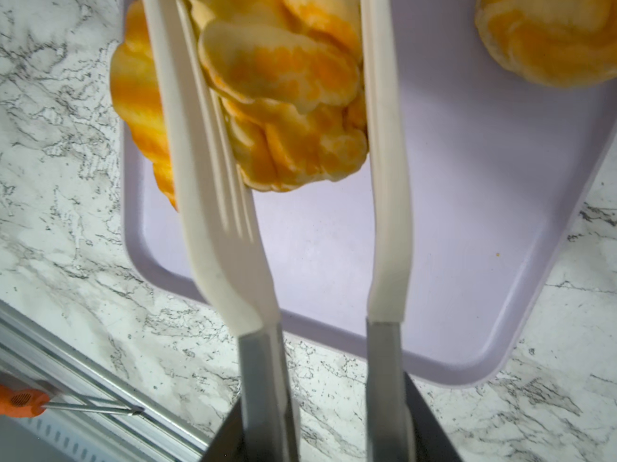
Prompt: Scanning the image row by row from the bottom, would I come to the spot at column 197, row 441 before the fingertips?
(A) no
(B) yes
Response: (B)

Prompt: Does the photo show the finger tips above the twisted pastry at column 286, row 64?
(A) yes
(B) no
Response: (B)

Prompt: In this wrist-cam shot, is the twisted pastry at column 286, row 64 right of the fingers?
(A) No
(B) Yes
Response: (A)

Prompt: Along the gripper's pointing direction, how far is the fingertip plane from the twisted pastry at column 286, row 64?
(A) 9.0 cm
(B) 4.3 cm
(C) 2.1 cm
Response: (C)

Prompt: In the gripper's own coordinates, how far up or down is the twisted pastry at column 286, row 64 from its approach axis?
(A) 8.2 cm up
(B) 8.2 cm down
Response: (A)

